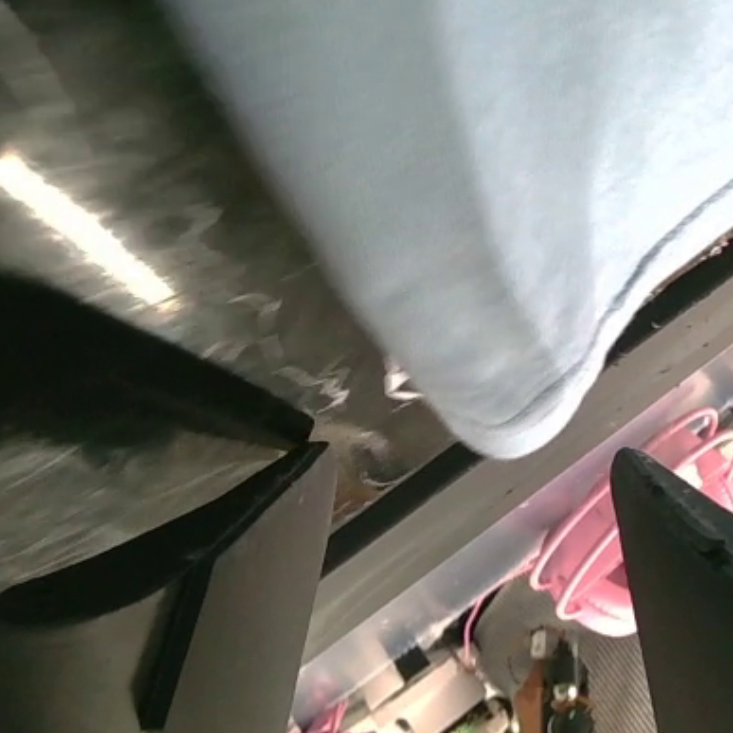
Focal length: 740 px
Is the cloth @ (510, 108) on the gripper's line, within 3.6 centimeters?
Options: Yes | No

No

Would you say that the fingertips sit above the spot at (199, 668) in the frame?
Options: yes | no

yes

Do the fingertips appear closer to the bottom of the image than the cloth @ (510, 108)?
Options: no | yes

yes

